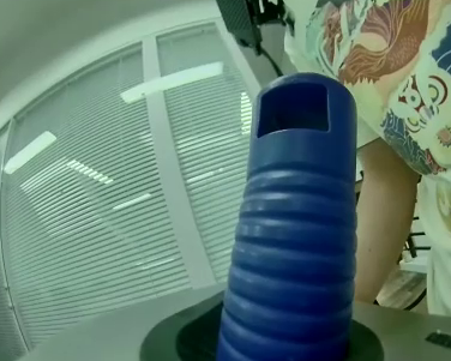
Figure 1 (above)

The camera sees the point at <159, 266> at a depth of sixty-six centimetres.
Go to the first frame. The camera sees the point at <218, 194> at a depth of seventy-three centimetres.
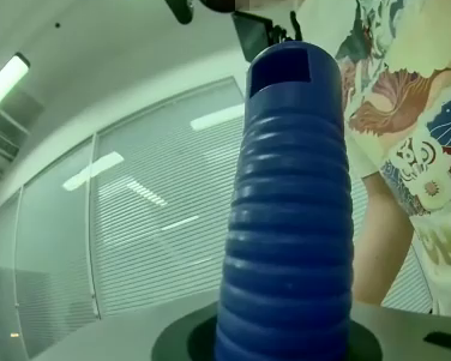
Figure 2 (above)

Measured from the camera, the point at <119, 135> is one hundred thirty-eight centimetres away.
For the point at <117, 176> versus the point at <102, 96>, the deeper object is the point at <102, 96>.
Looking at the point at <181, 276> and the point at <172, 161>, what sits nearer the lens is the point at <181, 276>.
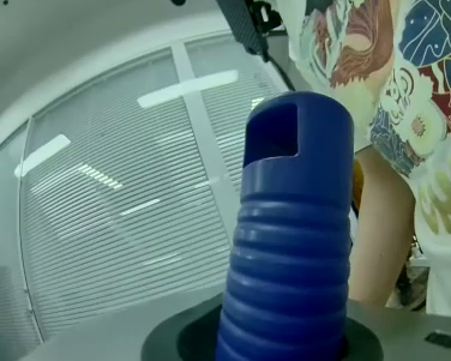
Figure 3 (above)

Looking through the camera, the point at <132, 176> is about eighty-six centimetres away.
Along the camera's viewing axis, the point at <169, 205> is seventy-nine centimetres out.
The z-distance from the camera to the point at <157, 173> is eighty-five centimetres.
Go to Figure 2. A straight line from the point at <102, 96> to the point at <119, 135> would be sixty-four centimetres long.
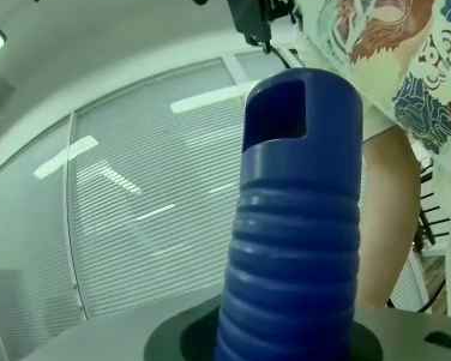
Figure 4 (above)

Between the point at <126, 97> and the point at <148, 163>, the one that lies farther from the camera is the point at <126, 97>.
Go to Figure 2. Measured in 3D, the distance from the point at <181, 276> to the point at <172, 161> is sixty-eight centimetres.
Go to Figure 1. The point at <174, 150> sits eighty centimetres from the camera.
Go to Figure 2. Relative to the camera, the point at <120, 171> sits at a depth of one hundred twenty-two centimetres.
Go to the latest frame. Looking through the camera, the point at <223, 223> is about eighty-six centimetres away.
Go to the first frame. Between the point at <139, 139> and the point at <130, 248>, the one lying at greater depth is the point at <139, 139>.
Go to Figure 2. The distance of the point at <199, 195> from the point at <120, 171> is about sixty-five centimetres.
